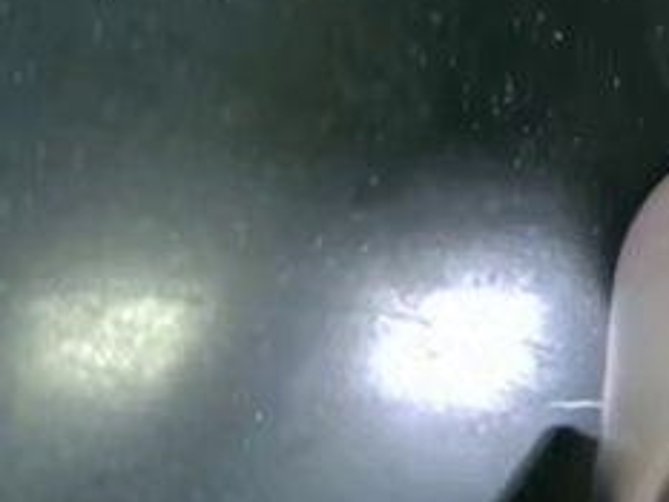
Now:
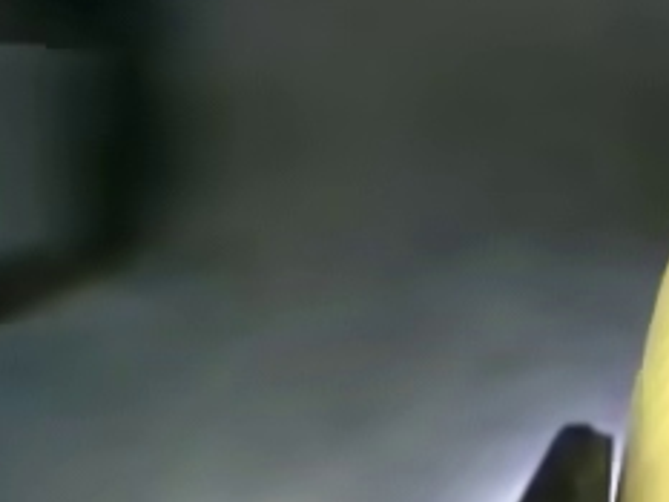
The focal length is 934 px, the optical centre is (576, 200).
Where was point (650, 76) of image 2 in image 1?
[261, 153]
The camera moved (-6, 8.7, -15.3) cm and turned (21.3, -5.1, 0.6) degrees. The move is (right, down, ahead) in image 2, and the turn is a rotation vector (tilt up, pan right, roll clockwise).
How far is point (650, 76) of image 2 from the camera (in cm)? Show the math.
Match in image 1: (261, 153)
Lens distortion: small
With the camera's turn undone = (261, 153) rotated by (-21.3, 5.1, -0.6) degrees = (339, 511)
Disparity in y = 511 - 76 = 435 px
Pixels from centre = 511 - 200 = 311 px
Depth = (focal length * move down - pixels from centre * move ahead) / disparity = (934 * 8.7 - 311 * (-15.3)) / 435 = (8125.8 - (-4758.3)) / 435 = 12884.1 / 435 = 29.6 cm
